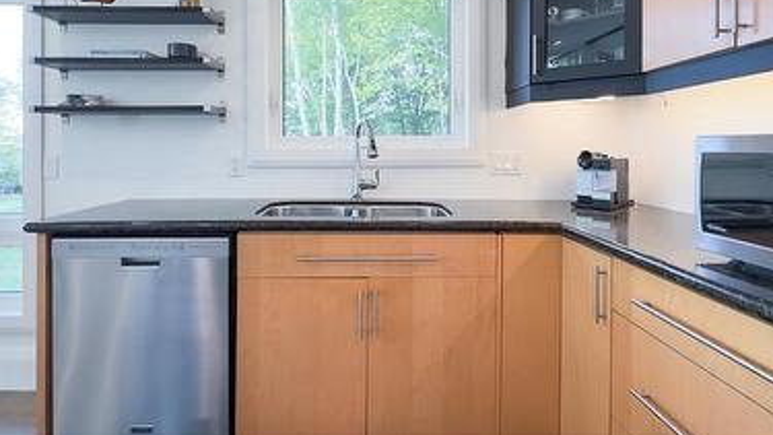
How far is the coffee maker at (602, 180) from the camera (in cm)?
217.4
